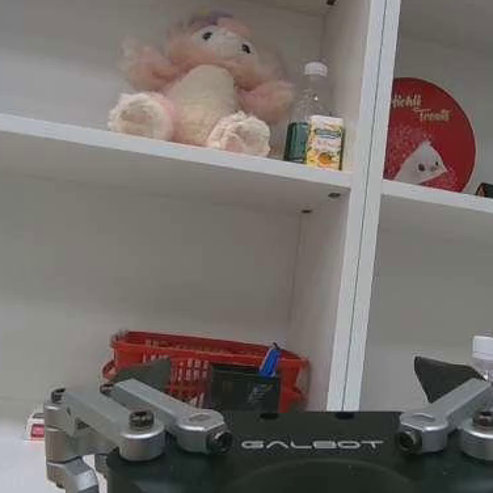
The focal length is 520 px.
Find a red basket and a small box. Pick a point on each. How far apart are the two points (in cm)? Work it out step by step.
Red basket: at (192, 355), depth ≈ 60.1 cm
Small box: at (323, 152), depth ≈ 64.4 cm
Gap in the image plane ≈ 29.2 cm
Depth gap = 64.4 - 60.1 = 4.3 cm
Distance = sqrt(gap in the image plane^2 + depth gap^2) = sqrt(29.2^2 + 4.3^2) = 29.5 cm
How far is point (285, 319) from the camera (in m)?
0.818
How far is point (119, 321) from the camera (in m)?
0.770
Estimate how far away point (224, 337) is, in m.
0.797
